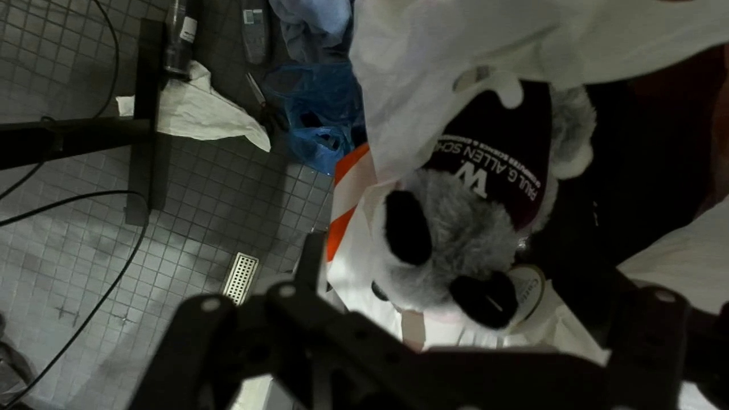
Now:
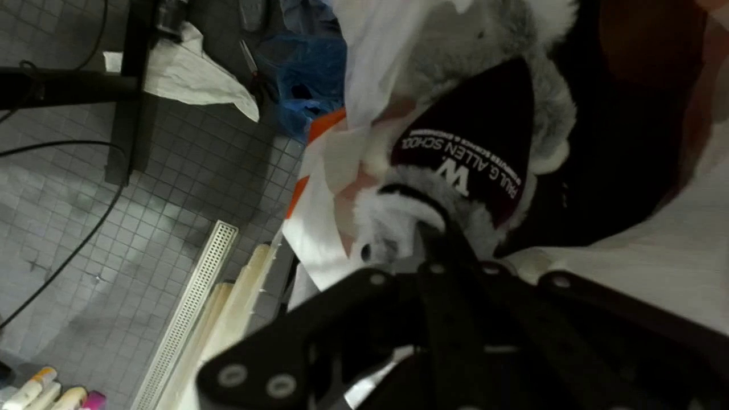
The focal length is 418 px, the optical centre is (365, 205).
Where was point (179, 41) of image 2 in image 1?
[187, 80]
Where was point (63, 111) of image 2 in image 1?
[81, 158]
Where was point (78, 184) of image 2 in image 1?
[99, 228]
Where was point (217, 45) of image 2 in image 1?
[225, 80]
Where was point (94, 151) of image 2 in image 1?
[113, 194]
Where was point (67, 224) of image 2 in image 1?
[91, 267]
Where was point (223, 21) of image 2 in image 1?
[229, 57]
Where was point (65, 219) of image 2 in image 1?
[89, 263]
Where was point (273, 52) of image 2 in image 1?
[280, 83]
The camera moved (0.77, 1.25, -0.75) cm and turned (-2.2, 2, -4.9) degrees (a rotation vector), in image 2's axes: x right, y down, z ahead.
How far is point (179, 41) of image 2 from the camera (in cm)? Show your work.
In image 1: (187, 80)
Lens distortion: small
With the camera's turn undone = (187, 80) rotated by (2.2, -2, 4.9) degrees = (179, 44)
Parallax in y = 44 − 41 = 3 px, too small to triangulate
Depth ≈ 114.7 cm
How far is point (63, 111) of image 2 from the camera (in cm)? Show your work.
In image 1: (81, 158)
Lens distortion: small
With the camera's turn undone = (81, 158) rotated by (2.2, -2, 4.9) degrees = (63, 115)
Parallax in y = 115 − 111 = 4 px, too small to triangulate
Depth ≈ 121.0 cm
